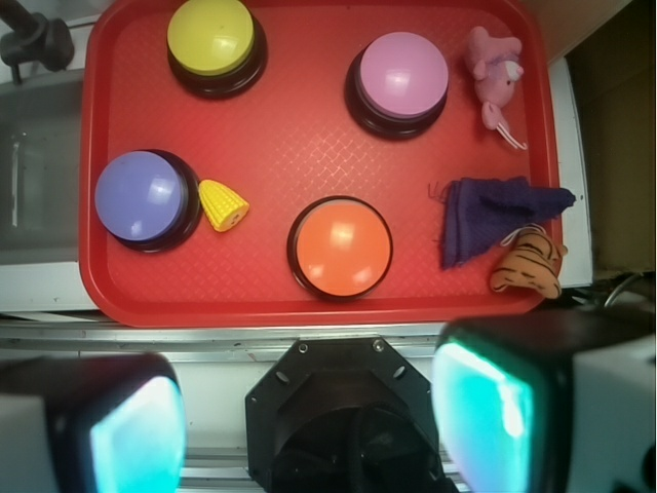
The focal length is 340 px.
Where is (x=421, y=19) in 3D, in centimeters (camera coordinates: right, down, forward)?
(10.1, -21.5, 29.9)

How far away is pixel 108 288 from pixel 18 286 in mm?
93

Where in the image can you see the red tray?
(277, 155)

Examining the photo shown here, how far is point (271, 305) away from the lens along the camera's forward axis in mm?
284

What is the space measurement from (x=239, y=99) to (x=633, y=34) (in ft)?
1.143

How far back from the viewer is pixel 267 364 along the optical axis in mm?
285

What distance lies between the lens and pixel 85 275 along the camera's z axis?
0.274 metres

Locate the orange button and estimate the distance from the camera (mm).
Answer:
(341,248), 254 mm

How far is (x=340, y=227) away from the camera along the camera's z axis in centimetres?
25.4

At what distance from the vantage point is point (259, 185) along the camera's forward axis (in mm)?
291

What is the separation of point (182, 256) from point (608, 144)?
399mm

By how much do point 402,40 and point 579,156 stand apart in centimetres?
20.0

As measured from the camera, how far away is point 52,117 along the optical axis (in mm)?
293

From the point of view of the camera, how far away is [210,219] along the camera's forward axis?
0.267 m

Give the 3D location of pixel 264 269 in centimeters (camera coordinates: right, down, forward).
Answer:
(-4.0, 1.5, 28.8)

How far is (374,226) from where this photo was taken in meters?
0.255
